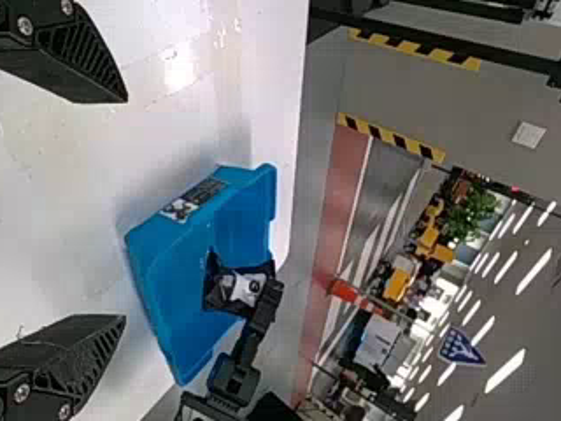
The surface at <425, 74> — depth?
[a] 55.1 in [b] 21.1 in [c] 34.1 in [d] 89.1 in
[d]
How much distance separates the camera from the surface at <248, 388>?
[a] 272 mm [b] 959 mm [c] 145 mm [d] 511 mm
[d]
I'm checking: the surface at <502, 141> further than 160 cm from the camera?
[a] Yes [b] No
[a]
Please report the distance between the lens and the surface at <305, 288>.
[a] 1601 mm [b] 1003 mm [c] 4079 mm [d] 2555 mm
[c]
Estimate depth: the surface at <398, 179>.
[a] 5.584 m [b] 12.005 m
[a]
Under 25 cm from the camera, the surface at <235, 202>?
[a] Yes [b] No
[b]
